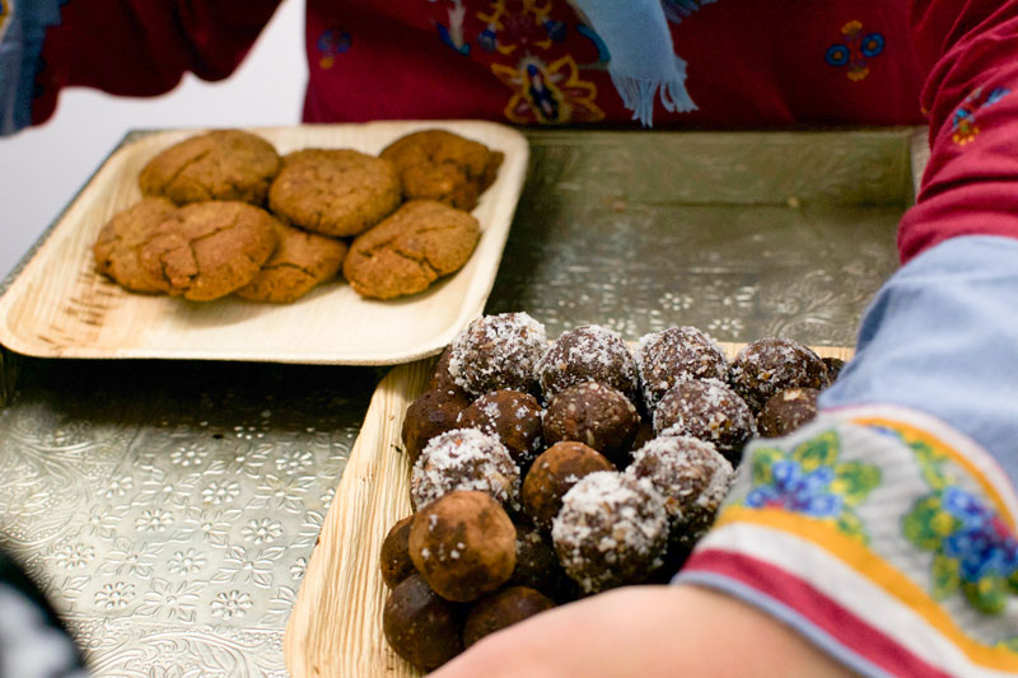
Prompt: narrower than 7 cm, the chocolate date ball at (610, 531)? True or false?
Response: True

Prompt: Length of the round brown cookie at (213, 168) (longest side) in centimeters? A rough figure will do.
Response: 6 cm

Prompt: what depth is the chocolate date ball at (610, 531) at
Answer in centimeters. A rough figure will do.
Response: 37 cm

